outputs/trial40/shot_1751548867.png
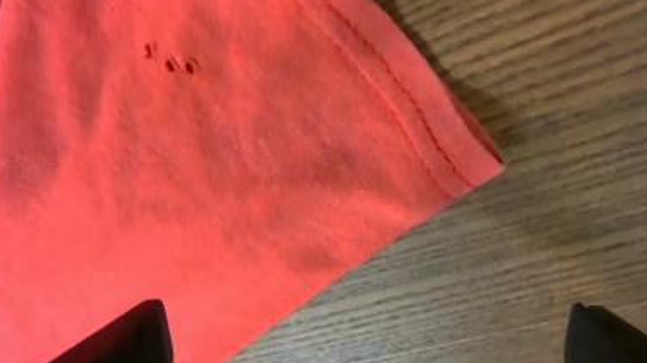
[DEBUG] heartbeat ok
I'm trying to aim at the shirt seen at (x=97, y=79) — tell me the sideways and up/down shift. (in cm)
8.3 cm left; 1.8 cm up
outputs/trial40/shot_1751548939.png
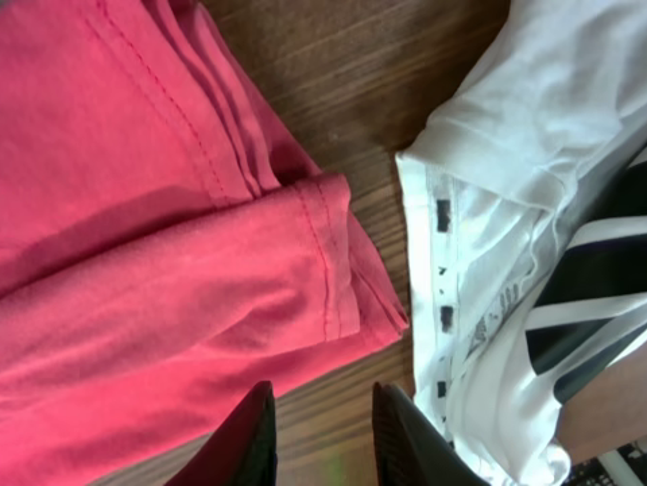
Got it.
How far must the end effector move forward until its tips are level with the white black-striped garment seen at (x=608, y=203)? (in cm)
9.2 cm
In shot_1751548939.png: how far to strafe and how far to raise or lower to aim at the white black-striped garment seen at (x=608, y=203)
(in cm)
10.8 cm right; 1.3 cm up
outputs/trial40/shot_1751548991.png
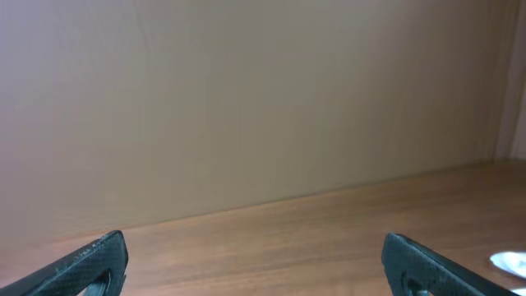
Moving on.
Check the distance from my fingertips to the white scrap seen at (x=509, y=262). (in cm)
44.5 cm
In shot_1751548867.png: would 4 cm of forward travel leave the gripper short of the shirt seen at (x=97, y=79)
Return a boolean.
true
